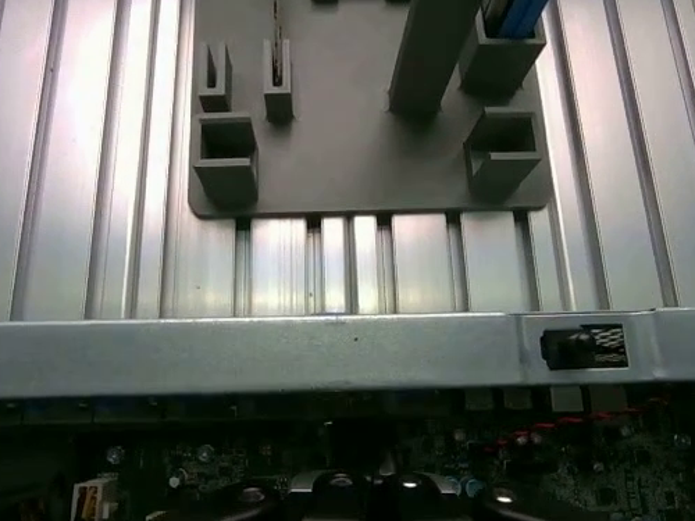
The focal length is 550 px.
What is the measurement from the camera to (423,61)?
0.284 meters

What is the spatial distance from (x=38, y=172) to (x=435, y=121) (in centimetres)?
23.6

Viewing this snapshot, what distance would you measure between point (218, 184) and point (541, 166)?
189mm

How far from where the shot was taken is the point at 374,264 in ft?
1.012

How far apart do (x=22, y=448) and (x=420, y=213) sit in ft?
0.739

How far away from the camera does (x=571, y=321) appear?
128 millimetres

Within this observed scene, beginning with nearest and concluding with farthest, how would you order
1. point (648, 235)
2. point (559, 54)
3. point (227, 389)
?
point (227, 389)
point (648, 235)
point (559, 54)

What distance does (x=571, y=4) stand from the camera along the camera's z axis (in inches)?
14.52

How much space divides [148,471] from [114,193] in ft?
0.509

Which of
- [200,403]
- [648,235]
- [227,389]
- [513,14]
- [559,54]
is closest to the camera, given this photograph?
[227,389]

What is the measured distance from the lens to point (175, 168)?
12.58 inches

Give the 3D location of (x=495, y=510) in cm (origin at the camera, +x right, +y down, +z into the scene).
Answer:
(2.7, 4.5, 9.9)

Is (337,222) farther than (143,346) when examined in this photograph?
Yes

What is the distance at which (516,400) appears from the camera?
0.834 feet

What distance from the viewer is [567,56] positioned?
0.355 m

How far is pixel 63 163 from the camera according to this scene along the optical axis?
1.030 feet

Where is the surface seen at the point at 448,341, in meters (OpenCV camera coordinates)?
(0.023, 0.018, 0.124)

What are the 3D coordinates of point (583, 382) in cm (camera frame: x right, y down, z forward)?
(5.3, 2.8, 12.4)

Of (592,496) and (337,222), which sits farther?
(337,222)

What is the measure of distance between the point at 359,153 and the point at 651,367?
0.738 ft

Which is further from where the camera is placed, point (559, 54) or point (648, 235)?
point (559, 54)

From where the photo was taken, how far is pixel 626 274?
0.313 m

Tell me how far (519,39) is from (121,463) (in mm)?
300
